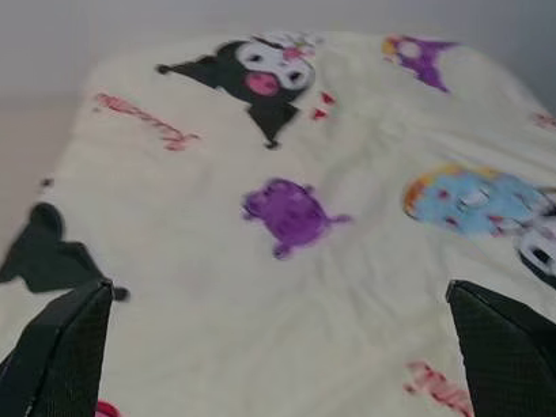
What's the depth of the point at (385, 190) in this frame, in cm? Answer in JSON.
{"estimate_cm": 59.9}
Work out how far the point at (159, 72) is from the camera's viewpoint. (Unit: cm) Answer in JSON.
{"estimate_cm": 75.0}
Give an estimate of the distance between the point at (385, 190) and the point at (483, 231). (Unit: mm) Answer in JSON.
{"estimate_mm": 107}
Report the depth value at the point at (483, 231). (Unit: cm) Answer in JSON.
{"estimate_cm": 54.5}
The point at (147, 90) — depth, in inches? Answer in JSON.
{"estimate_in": 28.4}
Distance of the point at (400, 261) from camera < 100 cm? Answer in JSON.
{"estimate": true}
